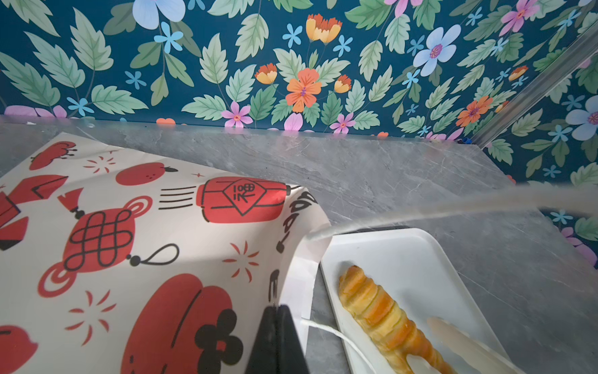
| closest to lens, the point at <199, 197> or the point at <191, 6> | the point at <199, 197> |
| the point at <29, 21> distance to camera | 25.6 centimeters |
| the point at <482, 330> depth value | 33.6 centimeters |
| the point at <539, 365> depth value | 33.7 centimeters |
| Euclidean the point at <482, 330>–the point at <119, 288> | 44.0 centimeters |
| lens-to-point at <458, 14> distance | 43.2 centimeters |
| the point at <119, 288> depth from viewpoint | 14.7 centimeters |
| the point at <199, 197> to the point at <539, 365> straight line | 48.9 centimeters |
